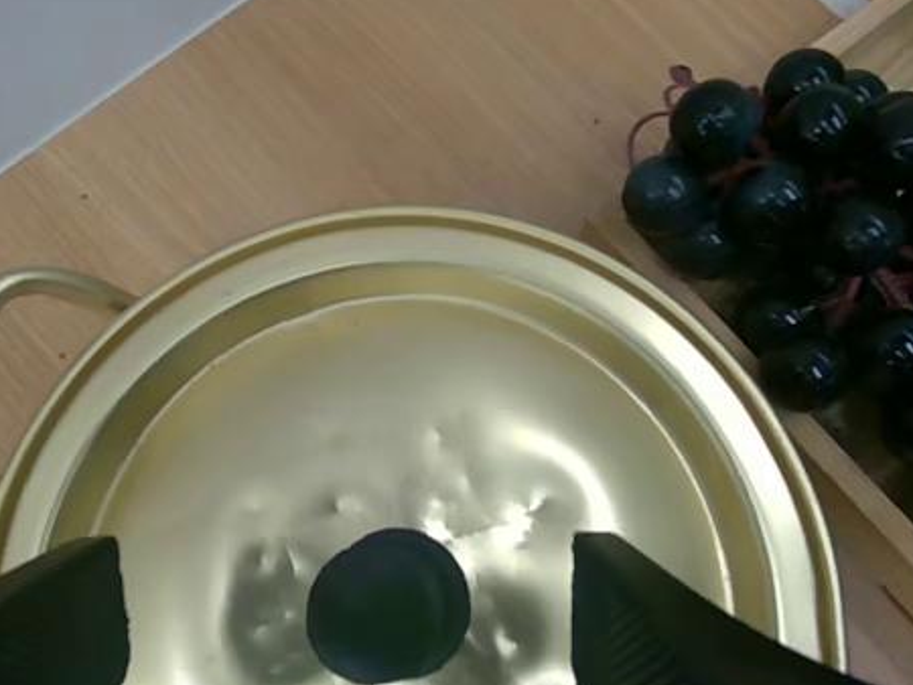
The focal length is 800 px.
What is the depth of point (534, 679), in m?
0.148
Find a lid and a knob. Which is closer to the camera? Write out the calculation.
Lid: pixel (437, 418), depth ~ 16.4 cm
Knob: pixel (386, 602), depth ~ 12.8 cm
Comparison: 12.8 < 16.4
Answer: knob
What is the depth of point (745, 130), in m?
0.188
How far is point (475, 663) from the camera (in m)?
0.147
